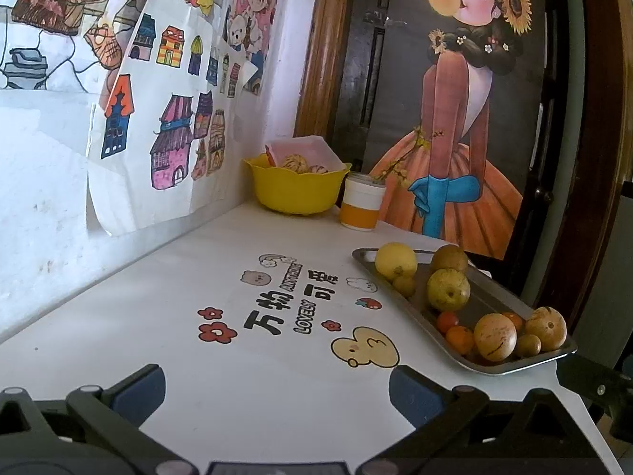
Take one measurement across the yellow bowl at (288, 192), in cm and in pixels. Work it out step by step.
Physical size ≈ 16.6 cm
Edges: (253, 180), (338, 191)
Apparent size = √((338 − 253)² + (191 − 180)²) = 86 px
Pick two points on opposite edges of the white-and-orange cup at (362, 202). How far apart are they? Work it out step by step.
Physical size ≈ 7.4 cm
Edges: (343, 197), (380, 207)
Apparent size = √((380 − 343)² + (207 − 197)²) = 38 px
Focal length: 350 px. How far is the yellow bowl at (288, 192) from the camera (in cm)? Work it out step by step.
Depth = focal length × physical size ÷ apparent size = 350 × 16.6 ÷ 86 = 67.6 cm
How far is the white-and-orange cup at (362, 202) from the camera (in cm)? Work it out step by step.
Depth = focal length × physical size ÷ apparent size = 350 × 7.4 ÷ 38 = 68.2 cm
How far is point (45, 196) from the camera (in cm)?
22.0
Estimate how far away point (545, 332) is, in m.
0.288
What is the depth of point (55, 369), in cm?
19.0
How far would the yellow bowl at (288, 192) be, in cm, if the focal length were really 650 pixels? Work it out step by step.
Depth = focal length × physical size ÷ apparent size = 650 × 16.6 ÷ 86 = 125.5 cm
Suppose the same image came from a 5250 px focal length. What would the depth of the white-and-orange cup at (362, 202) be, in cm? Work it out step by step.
Depth = focal length × physical size ÷ apparent size = 5250 × 7.4 ÷ 38 = 1022.4 cm
